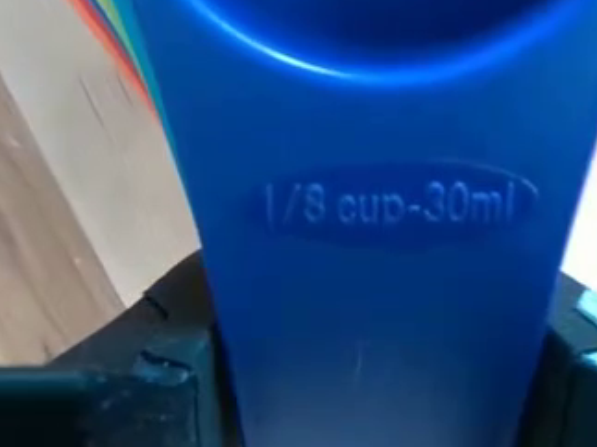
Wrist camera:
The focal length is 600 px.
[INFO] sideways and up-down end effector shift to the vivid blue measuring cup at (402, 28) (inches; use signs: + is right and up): +0.0, +1.8
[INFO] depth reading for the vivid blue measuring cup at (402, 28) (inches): 2.4
